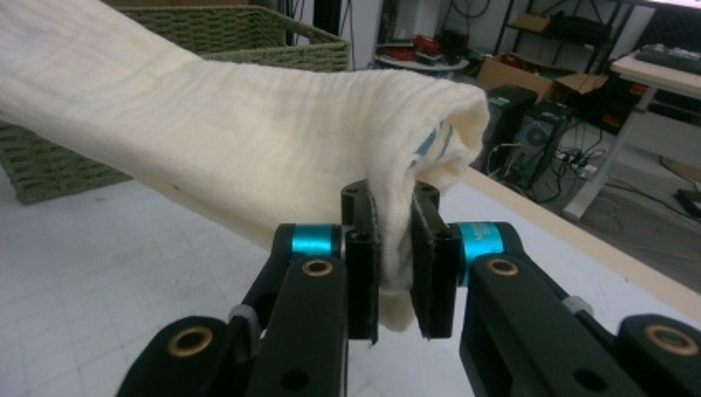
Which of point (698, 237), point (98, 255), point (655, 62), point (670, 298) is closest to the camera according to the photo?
point (98, 255)

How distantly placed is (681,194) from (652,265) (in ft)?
2.234

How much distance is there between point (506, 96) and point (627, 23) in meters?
1.603

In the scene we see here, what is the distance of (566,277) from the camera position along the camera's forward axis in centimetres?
33.3

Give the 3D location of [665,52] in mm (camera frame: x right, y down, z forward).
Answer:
(1104, -510, 1251)

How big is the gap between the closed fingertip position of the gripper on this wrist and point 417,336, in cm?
18.6

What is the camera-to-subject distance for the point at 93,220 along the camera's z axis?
32.7cm

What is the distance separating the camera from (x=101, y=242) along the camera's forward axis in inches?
12.10

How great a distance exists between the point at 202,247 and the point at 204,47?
0.431m

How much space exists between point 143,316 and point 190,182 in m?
0.139

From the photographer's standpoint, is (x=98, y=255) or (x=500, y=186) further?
(x=500, y=186)

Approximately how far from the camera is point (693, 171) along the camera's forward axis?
6.516ft

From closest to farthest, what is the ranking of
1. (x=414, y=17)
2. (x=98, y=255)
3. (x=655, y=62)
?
(x=98, y=255) → (x=655, y=62) → (x=414, y=17)

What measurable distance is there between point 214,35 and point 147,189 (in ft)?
1.164

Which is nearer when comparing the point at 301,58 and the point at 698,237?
the point at 301,58

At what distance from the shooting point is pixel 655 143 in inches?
58.39

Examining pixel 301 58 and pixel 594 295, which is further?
pixel 301 58

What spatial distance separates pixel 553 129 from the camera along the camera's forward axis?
1.541 m

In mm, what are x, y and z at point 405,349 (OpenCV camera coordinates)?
(40, 109, 256)

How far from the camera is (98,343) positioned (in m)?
0.236

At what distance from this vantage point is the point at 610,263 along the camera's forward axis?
0.364 meters

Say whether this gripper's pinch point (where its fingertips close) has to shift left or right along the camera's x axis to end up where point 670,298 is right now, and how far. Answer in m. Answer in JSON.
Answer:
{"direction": "right", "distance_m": 0.289}

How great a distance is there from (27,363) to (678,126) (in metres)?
1.960

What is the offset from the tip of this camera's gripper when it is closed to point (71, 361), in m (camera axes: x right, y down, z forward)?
(-0.184, 0.097, 0.112)

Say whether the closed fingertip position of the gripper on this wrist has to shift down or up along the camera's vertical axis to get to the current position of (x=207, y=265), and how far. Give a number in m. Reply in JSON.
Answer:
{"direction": "down", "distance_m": 0.050}

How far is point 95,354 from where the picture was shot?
23.0cm

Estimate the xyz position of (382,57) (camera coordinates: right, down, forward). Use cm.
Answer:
(26.4, -113.5, 289.4)
